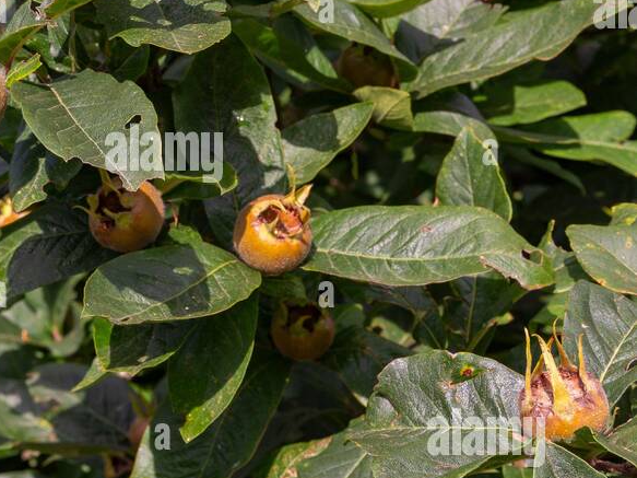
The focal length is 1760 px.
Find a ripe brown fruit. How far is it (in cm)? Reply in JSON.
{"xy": [559, 394], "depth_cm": 65.3}
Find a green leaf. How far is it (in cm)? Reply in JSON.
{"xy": [422, 244], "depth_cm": 68.4}
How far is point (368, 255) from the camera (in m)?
0.694
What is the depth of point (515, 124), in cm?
84.6
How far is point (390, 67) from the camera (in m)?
0.805
